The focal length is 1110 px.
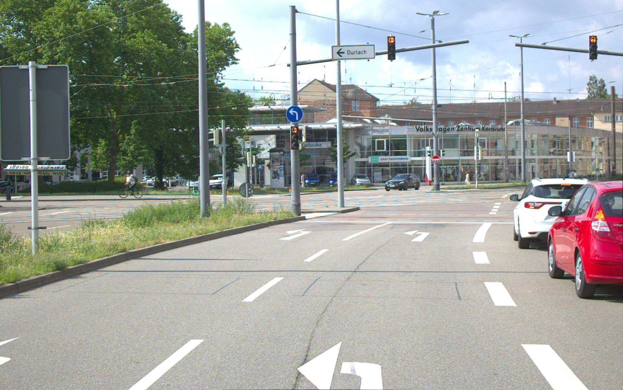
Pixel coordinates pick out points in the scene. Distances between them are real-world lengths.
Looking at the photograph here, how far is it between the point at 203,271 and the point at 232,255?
2.80m

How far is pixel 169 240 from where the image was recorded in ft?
71.2

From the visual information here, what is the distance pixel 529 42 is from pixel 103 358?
1226 inches

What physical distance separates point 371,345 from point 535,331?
1788 mm

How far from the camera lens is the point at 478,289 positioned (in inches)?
576

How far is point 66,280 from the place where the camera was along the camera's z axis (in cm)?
1514

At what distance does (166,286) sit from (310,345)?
5.06m

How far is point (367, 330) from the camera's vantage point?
1089cm

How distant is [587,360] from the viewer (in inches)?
362

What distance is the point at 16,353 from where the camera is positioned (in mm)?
9422

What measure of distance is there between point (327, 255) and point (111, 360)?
10737 mm

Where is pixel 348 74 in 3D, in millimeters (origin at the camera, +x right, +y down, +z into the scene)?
(1587, -4753, 45871)

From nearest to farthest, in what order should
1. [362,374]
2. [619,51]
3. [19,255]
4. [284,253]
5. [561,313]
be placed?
1. [362,374]
2. [561,313]
3. [19,255]
4. [284,253]
5. [619,51]

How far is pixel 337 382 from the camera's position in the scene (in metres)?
8.16

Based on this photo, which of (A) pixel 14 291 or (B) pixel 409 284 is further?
(B) pixel 409 284

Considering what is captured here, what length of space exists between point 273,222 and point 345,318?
19110 mm

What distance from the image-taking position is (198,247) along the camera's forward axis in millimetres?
21781

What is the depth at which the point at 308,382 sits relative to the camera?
812 cm

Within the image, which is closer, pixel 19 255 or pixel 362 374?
pixel 362 374

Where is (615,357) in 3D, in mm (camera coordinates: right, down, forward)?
(2604, 1406, 9468)

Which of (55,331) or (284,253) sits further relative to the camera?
(284,253)

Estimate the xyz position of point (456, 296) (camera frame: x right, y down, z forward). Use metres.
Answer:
(1.82, 1.29, 13.75)

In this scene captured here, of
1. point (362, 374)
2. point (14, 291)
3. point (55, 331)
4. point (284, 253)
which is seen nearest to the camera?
point (362, 374)
